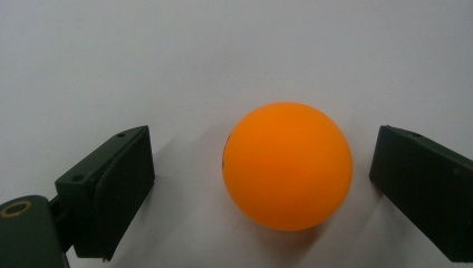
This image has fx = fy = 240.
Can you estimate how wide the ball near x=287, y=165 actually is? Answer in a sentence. The width across the ball near x=287, y=165 works out to 3.7 cm.
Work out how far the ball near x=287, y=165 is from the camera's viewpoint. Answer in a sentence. The depth of the ball near x=287, y=165 is 6.4 cm.
